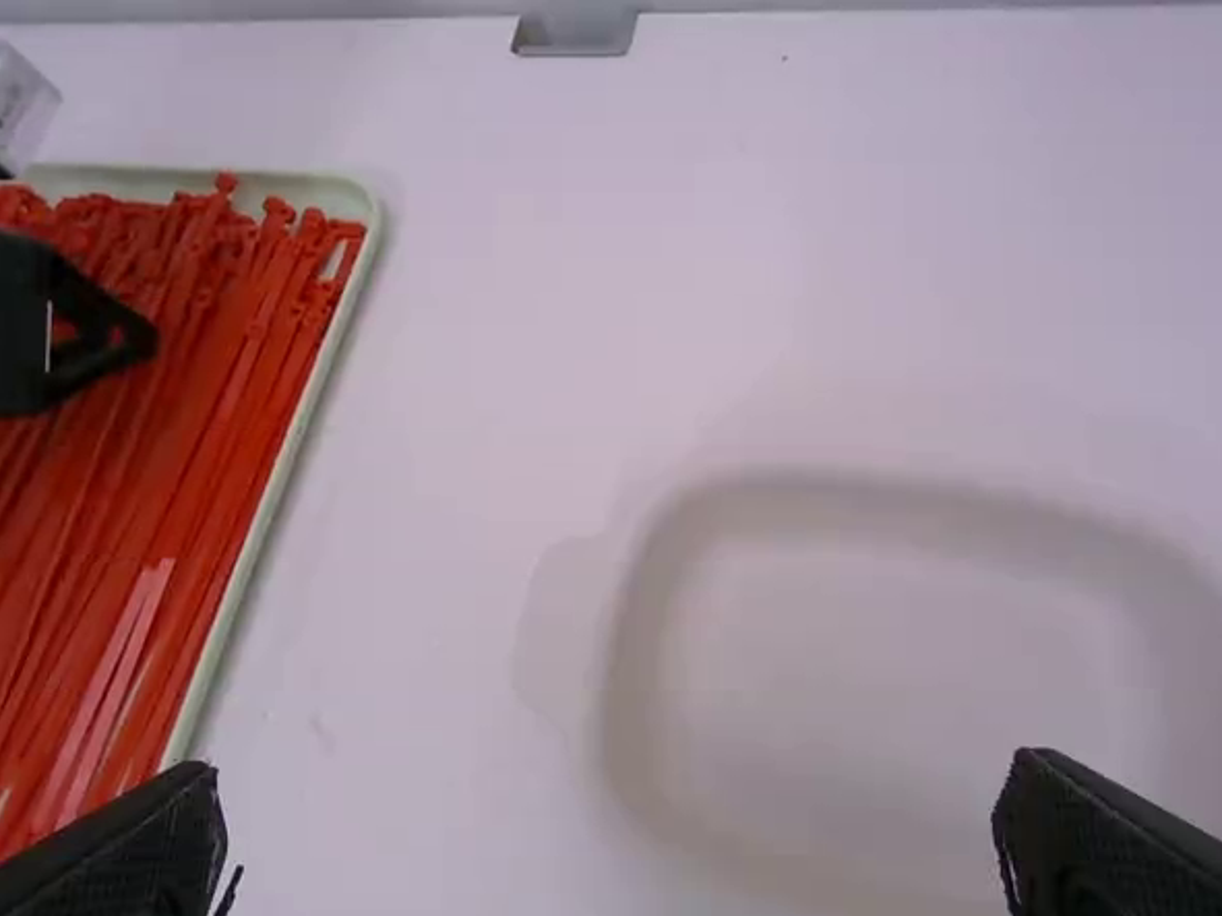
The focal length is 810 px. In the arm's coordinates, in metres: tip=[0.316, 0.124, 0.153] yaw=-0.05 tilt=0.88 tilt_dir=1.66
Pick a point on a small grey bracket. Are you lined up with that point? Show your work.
Small grey bracket: pixel (573, 32)
Going straight down, the gripper lands at: (716, 838)
Gap right in the image ≈ -0.051 m
Gap up in the image ≈ 0.396 m
Image right, in the arm's axes = (cos(yaw), sin(yaw)) = (cos(-0.05), sin(-0.05)) = (0.999, -0.050)
Image up, in the arm's axes = (-sin(yaw), cos(yaw)) = (0.050, 0.999)
Move = gap right * image right + gap up * image up = -0.051 * (0.999, -0.050) + 0.396 * (0.050, 0.999) = (-0.031, 0.398) m
New position = tip + move = (0.316, 0.124) + (-0.031, 0.398) = (0.285, 0.522) m
Distance to move = sqrt((-0.031)^2 + 0.398^2) = 0.399 m
Lined up (within 0.02 m)? 0.399 >= 0.02, so no
